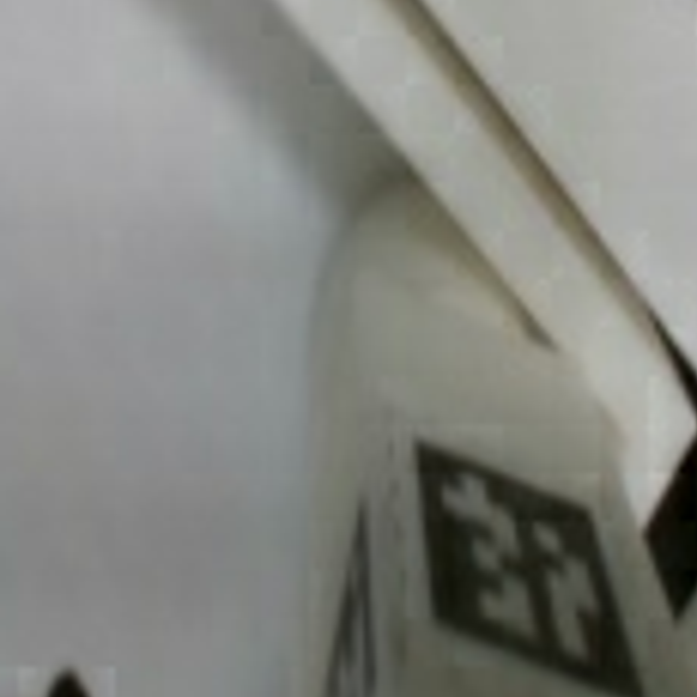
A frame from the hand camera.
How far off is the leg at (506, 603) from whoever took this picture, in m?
approx. 0.09 m
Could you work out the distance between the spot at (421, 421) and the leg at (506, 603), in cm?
approx. 2 cm
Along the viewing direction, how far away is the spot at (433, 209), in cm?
approx. 13 cm
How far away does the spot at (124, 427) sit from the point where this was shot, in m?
approx. 0.15 m
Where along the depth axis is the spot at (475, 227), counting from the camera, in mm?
approx. 119 mm
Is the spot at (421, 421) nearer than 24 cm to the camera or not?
yep
